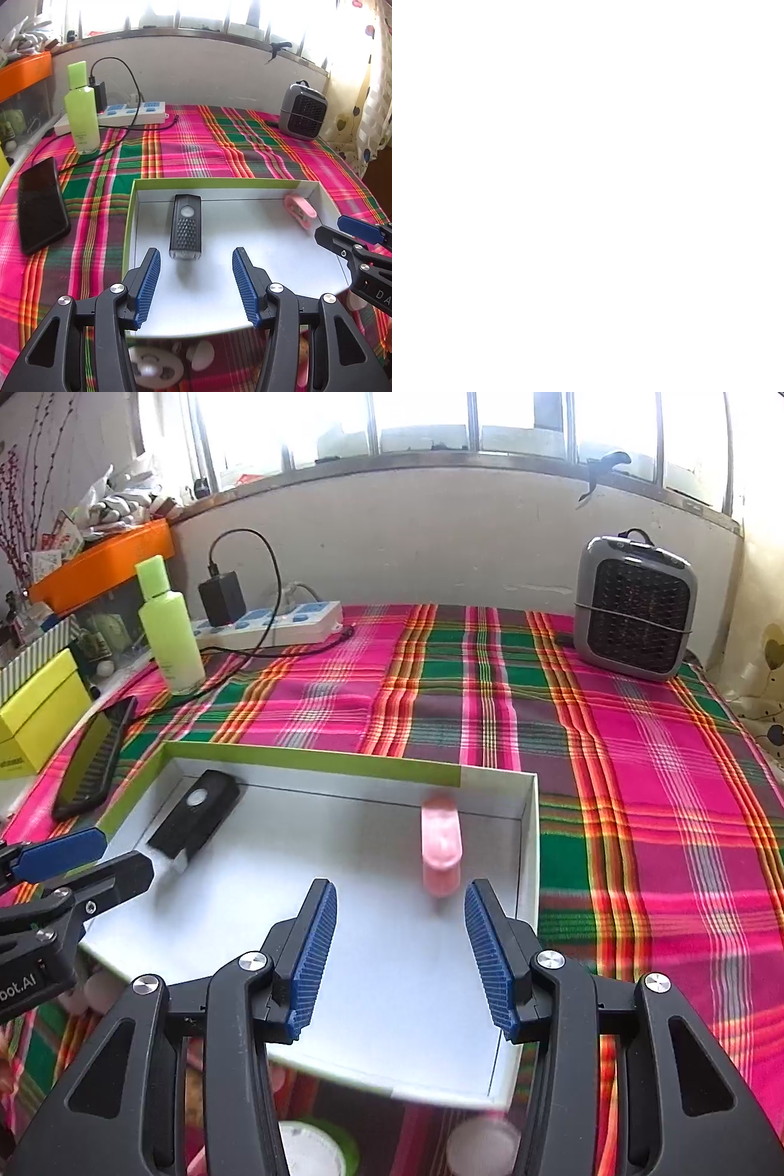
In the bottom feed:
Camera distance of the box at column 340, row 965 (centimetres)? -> 15.0 cm
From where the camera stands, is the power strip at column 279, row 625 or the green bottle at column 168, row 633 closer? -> The green bottle
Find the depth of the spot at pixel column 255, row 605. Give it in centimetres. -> 55.8 cm
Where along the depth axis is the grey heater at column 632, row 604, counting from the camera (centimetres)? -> 24.9 cm
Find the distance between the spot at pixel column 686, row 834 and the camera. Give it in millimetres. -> 174 mm
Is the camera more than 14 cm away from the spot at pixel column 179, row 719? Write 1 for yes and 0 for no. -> 1
